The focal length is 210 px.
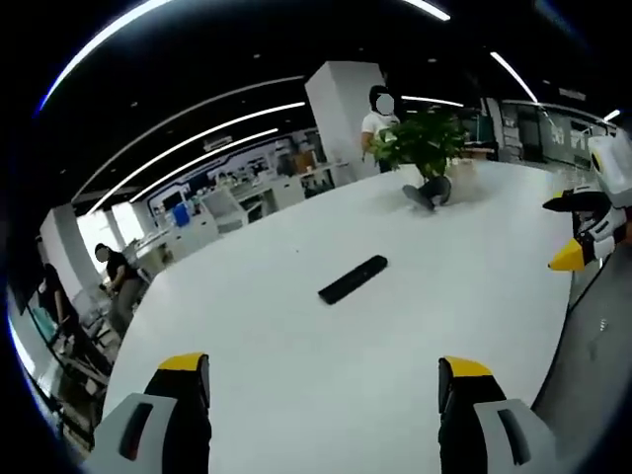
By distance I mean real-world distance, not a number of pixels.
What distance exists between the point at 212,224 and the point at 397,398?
244.1 centimetres

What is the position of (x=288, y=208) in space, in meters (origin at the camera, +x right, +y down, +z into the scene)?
(-0.196, -0.230, 1.043)

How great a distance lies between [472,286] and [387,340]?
17.0cm

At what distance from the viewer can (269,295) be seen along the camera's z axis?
423mm

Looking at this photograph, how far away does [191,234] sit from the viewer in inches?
81.55

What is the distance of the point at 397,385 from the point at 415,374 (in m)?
0.025

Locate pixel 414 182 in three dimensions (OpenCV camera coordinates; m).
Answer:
(0.319, -0.262, 0.688)

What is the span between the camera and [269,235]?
2.528ft

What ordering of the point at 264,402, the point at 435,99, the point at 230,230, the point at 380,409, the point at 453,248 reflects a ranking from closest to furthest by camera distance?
the point at 380,409, the point at 264,402, the point at 453,248, the point at 230,230, the point at 435,99

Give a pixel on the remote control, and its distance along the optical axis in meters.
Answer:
(353, 279), 0.384 meters

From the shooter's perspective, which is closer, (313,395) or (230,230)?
(313,395)

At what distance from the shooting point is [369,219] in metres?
0.626

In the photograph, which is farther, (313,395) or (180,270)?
(180,270)

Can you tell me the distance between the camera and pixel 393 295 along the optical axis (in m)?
0.326

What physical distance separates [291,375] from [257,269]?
35.9 cm

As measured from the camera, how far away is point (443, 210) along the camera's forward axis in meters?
0.543

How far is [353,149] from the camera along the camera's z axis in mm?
2723

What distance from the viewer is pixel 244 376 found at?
0.834 feet
